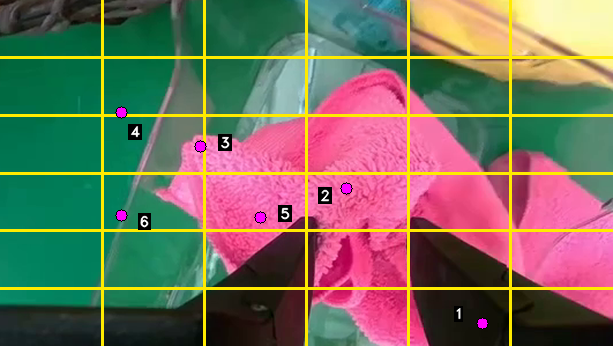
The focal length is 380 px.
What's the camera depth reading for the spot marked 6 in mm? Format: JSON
{"estimate_mm": 256}
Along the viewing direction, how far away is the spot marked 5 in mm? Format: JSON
{"estimate_mm": 120}
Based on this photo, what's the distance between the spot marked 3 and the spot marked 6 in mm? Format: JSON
{"estimate_mm": 164}
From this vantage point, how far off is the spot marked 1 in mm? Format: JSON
{"estimate_mm": 63}
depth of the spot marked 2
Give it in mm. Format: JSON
{"estimate_mm": 117}
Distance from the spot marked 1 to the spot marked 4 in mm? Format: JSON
{"estimate_mm": 245}
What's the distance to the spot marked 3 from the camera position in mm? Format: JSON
{"estimate_mm": 124}
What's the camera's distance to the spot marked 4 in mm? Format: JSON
{"estimate_mm": 245}
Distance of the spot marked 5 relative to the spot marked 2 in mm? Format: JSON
{"estimate_mm": 29}
